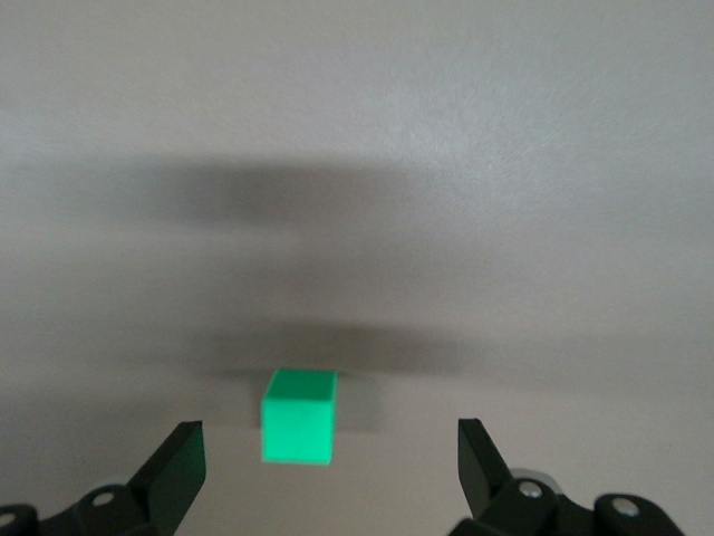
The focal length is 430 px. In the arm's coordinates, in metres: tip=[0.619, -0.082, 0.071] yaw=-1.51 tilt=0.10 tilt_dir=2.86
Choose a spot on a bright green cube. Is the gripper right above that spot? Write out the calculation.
Bright green cube: pixel (301, 396)
Going straight down, the gripper lands at: (343, 351)
Offset right in the picture ≈ -0.020 m
Offset up in the picture ≈ -0.014 m
Picture right, in the arm's axes = (cos(yaw), sin(yaw)) = (cos(-1.51), sin(-1.51)) = (0.061, -0.998)
Picture up, in the arm's axes = (-sin(yaw), cos(yaw)) = (0.998, 0.061)
Move = offset right × picture right + offset up × picture up = -0.020 × (0.061, -0.998) + (-0.014) × (0.998, 0.061) = (-0.015, 0.019) m
Goal = tip + move = (0.619, -0.082) + (-0.015, 0.019) = (0.604, -0.063) m
Length of the move = √((-0.015)² + 0.019²) = 0.024 m
Lined up (within 0.02 m)? 0.024 ≥ 0.02, so no
